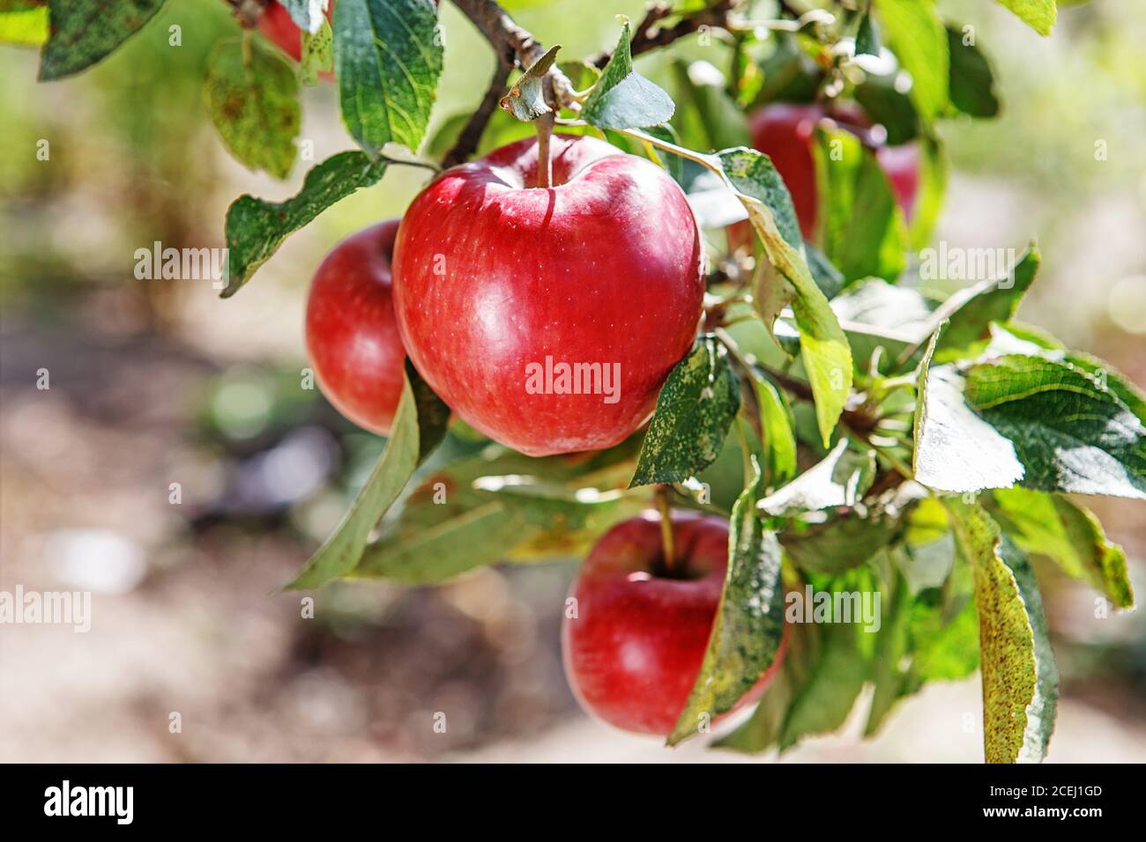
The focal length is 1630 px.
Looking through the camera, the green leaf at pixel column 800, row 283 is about 37.8 cm away.
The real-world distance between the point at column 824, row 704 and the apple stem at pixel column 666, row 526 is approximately 7.3 cm.
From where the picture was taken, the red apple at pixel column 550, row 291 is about 36.7 cm away.
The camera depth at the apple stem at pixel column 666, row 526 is 48.4 cm.
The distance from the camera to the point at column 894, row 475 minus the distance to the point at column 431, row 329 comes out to 6.8 cm.
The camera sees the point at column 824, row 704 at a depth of 49.3 cm.
